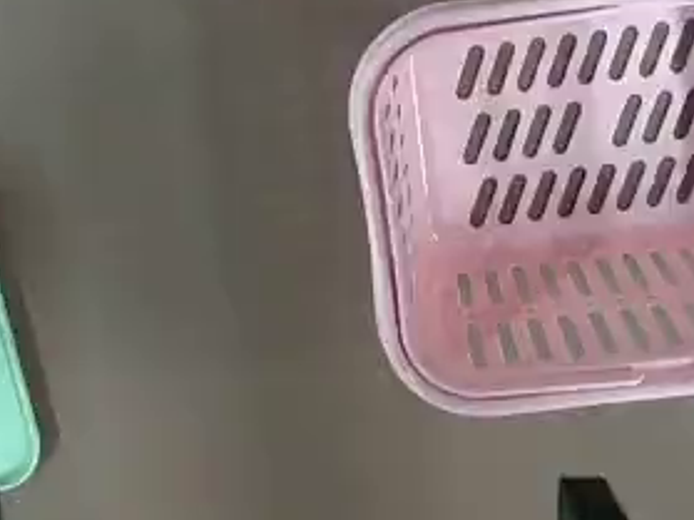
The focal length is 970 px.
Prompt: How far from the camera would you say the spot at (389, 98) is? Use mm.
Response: about 446 mm

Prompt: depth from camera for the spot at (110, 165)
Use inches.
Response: about 23.7 in

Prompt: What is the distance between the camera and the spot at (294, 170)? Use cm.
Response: about 59.6 cm

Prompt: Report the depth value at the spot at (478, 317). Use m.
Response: about 0.543 m

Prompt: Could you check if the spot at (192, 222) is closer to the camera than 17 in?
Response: no

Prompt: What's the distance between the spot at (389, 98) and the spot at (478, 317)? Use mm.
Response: about 154 mm

